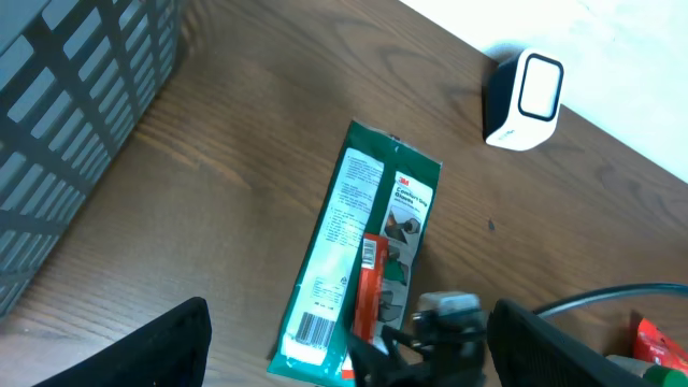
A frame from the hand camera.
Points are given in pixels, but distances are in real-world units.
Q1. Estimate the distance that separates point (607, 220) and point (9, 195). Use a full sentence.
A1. The distance separating point (607, 220) and point (9, 195) is roughly 74.9 centimetres.

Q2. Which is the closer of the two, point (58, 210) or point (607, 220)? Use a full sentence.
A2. Depth-wise, of point (58, 210) and point (607, 220), the nearer is point (58, 210).

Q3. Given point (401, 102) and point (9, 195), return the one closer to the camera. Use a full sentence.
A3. Of point (9, 195) and point (401, 102), the one nearer the lens is point (9, 195).

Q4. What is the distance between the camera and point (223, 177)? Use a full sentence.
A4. Point (223, 177) appears at a camera distance of 37.4 centimetres.

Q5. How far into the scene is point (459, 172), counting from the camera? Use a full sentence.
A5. Point (459, 172) has a depth from the camera of 49.2 centimetres.

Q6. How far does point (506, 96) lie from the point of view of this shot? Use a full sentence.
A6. The distance from the camera to point (506, 96) is 47.9 centimetres.

